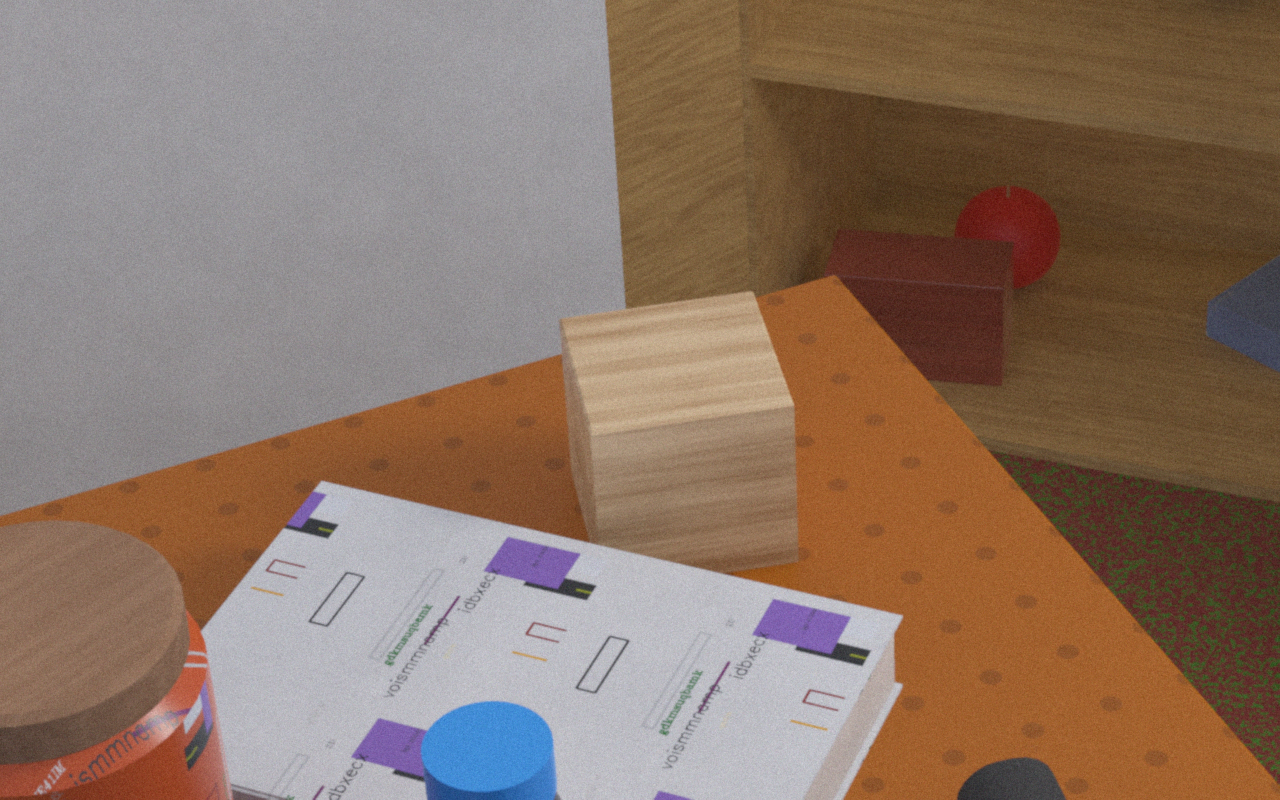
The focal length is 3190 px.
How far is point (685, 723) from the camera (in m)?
0.877
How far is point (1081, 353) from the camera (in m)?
2.290
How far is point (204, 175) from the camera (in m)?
1.255
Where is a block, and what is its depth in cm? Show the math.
Pixel: (682, 433)
Edge pixels: (663, 304), (701, 568)
Size in pixels = √((701 - 663)² + (568 - 304)²) = 267 px
Real size ≈ 8.2 cm
Distance from the camera = focal length × real size / size in pixels = 3190 × 8.2 / 267 = 98.0 cm
